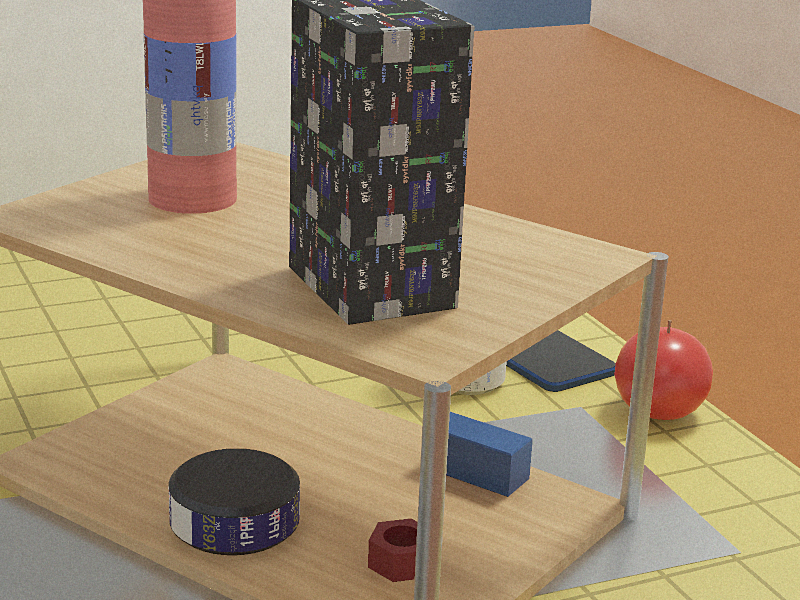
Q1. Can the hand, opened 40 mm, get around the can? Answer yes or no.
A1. no

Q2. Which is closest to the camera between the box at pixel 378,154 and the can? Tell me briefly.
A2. The box.

